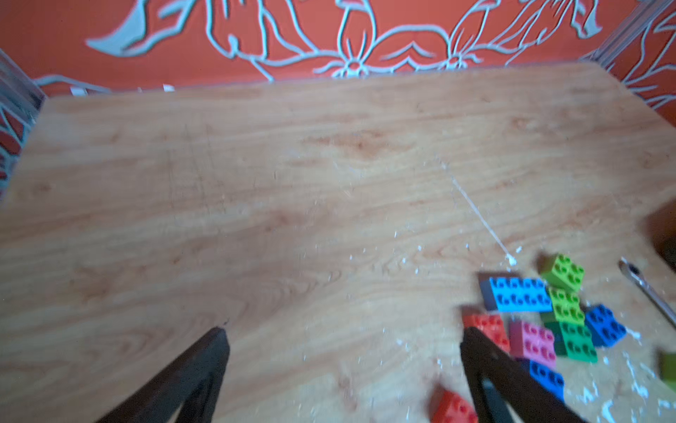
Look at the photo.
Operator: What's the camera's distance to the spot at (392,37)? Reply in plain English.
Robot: Estimated at 0.434 m.
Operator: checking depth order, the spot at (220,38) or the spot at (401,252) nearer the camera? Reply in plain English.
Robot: Closer: the spot at (401,252)
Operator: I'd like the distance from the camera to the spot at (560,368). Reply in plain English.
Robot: 0.240 m, roughly.
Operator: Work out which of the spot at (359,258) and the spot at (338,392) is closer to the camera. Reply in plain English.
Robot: The closer one is the spot at (338,392).
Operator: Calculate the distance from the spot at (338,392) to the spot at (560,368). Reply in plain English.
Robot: Estimated: 0.228 m.
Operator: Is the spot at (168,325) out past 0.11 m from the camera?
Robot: yes
